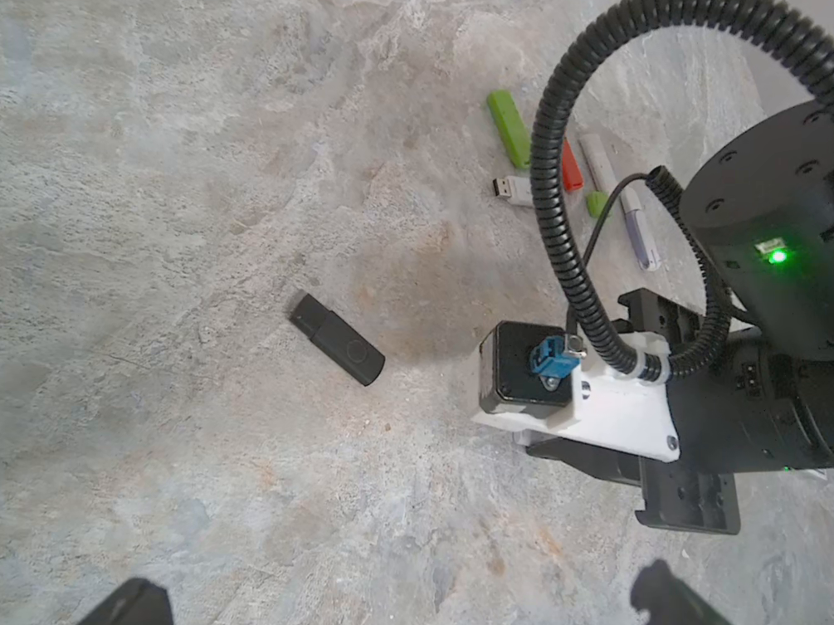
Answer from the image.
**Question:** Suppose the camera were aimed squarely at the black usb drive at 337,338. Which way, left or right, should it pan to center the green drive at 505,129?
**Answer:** Right

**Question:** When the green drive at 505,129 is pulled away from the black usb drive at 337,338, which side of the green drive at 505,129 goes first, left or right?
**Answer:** Right

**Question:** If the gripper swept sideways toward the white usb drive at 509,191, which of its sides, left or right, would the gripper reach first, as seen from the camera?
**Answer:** Left

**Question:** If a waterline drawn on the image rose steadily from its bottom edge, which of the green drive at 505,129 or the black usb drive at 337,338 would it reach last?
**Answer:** The green drive

